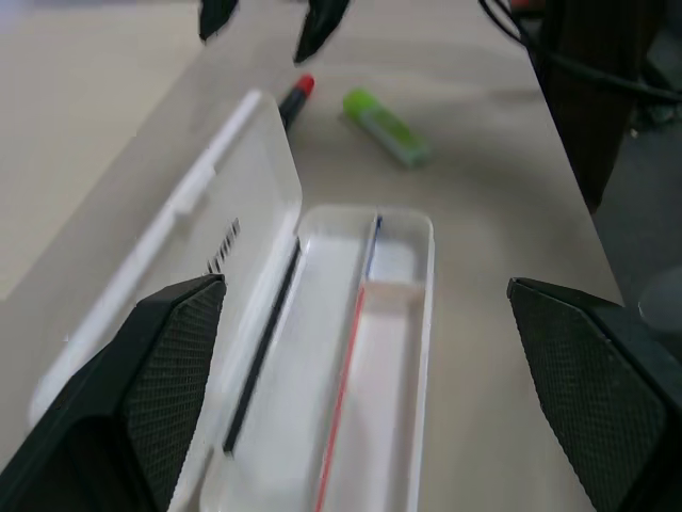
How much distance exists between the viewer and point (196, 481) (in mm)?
181

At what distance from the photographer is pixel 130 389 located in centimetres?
5.8

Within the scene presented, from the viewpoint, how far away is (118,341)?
0.215 feet

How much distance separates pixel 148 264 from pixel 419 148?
0.823ft

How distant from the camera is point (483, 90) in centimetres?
40.1

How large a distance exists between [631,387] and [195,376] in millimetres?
74

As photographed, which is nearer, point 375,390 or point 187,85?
point 375,390

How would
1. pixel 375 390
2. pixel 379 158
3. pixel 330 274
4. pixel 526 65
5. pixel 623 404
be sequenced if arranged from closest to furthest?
pixel 623 404, pixel 375 390, pixel 330 274, pixel 379 158, pixel 526 65

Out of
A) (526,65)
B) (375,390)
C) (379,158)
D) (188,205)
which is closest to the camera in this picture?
(188,205)

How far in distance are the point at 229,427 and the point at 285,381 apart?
34 millimetres

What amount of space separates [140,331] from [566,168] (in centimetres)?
32.4

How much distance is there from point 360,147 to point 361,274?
14.1cm

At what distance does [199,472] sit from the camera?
7.01 inches

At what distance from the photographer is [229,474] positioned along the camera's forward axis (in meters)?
0.183

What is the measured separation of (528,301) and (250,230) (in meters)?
0.157

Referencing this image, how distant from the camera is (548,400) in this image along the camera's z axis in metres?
0.084

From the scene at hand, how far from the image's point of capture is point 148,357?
0.206ft

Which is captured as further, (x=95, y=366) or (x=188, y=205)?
(x=188, y=205)

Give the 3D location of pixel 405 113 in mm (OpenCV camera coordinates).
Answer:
(61, -132, 381)

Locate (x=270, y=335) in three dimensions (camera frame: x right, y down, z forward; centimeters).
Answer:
(-3.7, 4.2, 22.8)

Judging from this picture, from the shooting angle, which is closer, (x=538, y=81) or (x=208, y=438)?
(x=208, y=438)

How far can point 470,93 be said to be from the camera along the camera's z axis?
1.305ft

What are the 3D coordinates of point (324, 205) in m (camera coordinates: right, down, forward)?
(-0.010, -0.038, 0.304)
